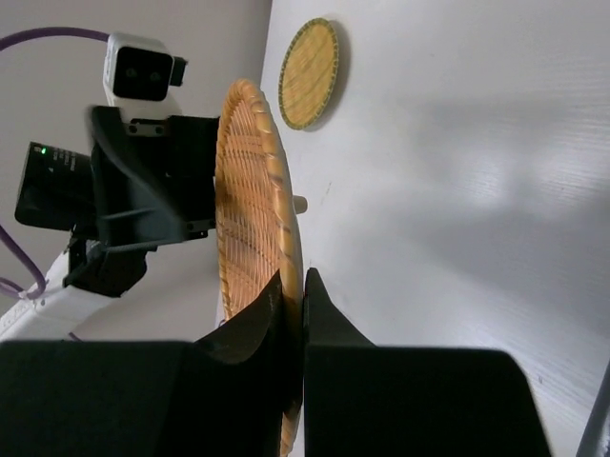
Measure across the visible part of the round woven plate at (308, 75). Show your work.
Physical size: about 17.7 cm
Opposite edges: (297, 128), (319, 18)
Apparent size = sqrt((319 - 297)^2 + (128 - 18)^2) = 112 px
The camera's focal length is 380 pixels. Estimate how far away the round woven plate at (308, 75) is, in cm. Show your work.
Distance from the camera = focal length * physical size / apparent size = 380 * 17.7 / 112 = 60.1 cm
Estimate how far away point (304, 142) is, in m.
0.65
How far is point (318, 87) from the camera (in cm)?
60.1
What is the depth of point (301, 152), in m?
0.66
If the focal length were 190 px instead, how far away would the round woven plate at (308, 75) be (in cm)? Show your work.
Distance from the camera = focal length * physical size / apparent size = 190 * 17.7 / 112 = 30.0 cm
